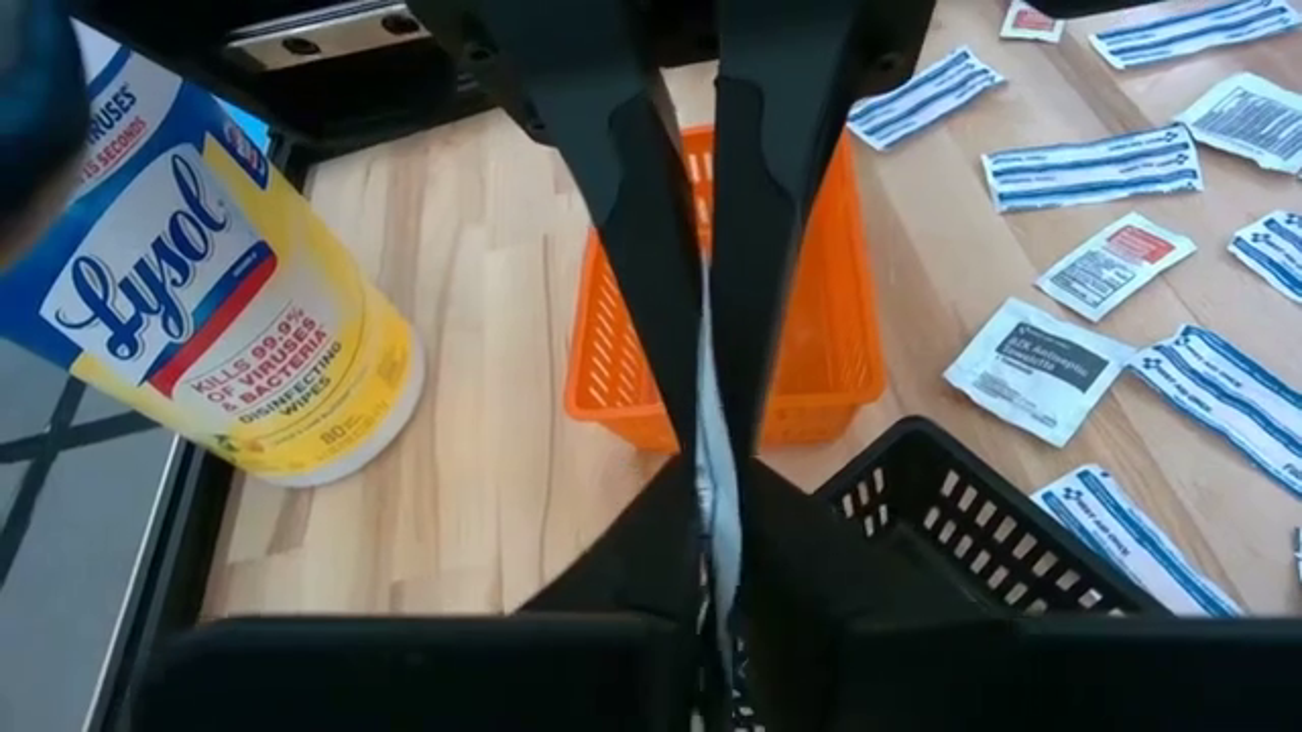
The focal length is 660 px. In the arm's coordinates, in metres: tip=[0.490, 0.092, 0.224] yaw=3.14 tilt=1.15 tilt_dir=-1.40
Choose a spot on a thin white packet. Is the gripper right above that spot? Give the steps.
Thin white packet: pixel (711, 478)
Going straight down, the gripper lands at: (716, 486)
Offset right in the image ≈ 0.004 m
Offset up in the image ≈ -0.010 m
Image right, in the arm's axes = (cos(yaw), sin(yaw)) = (cos(3.14), sin(3.14)) = (-1.000, 0.002)
Image up, in the arm's axes = (-sin(yaw), cos(yaw)) = (-0.002, -1.000)
Move = offset right × image right + offset up × image up = 0.004 × (-1.000, 0.002) + (-0.010) × (-0.002, -1.000) = (-0.004, 0.010) m
Target = tip + move = (0.490, 0.092) + (-0.004, 0.010) = (0.486, 0.102) m
Distance to move = √((-0.004)² + 0.010²) = 0.011 m
Lined up (within 0.02 m)? 0.011 < 0.02, so yes
